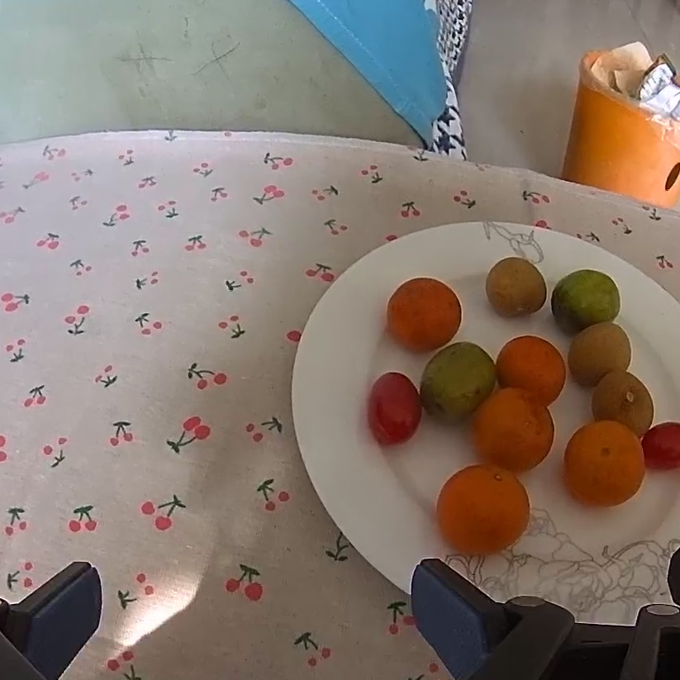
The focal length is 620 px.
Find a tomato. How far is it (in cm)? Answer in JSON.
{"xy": [392, 401], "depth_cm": 23.1}
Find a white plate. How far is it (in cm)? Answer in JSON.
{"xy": [594, 561], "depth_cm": 20.3}
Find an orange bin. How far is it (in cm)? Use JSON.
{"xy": [639, 154], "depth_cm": 58.3}
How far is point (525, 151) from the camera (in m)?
0.878
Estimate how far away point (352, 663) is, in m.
0.200
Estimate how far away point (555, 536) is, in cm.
21.4
